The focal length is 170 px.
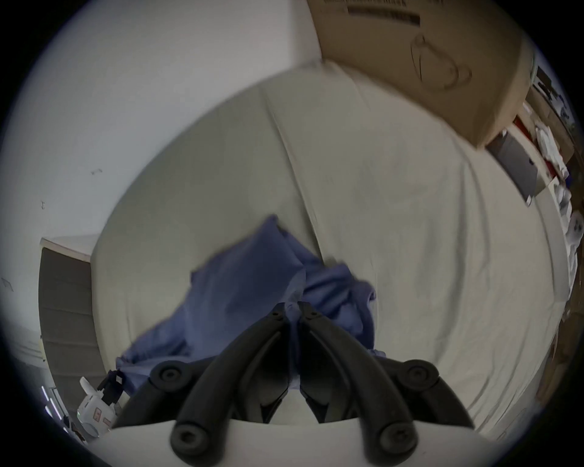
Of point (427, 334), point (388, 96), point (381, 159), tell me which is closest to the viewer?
point (427, 334)

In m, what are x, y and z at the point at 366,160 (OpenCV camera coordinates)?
(0.101, -0.101, 0.208)

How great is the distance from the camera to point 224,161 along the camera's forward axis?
0.28 m

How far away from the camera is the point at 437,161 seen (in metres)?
0.18

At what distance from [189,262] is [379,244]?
0.865 feet

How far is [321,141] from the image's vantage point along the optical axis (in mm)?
234

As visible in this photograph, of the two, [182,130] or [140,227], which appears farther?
[182,130]

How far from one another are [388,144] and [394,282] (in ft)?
0.63

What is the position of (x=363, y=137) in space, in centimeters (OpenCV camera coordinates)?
(10.7, -14.5, 22.0)

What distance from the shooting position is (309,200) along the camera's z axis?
212mm

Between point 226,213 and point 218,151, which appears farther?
point 218,151

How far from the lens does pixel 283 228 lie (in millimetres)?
209

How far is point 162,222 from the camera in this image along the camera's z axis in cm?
28.1

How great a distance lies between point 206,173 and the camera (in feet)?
0.92

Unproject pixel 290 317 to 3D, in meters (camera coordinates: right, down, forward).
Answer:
(-0.001, 0.047, 0.090)

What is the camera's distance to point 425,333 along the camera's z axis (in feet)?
0.43

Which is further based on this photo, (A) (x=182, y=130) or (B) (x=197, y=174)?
(A) (x=182, y=130)

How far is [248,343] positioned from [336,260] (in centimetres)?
13.7

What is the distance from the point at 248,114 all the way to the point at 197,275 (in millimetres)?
328

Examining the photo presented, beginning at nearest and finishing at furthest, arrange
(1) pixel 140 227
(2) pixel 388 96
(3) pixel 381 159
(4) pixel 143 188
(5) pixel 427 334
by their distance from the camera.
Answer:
(5) pixel 427 334 → (3) pixel 381 159 → (2) pixel 388 96 → (1) pixel 140 227 → (4) pixel 143 188

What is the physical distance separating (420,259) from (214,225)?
27.5cm

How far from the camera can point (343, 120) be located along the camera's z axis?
239 millimetres

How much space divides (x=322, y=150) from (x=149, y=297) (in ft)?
1.31
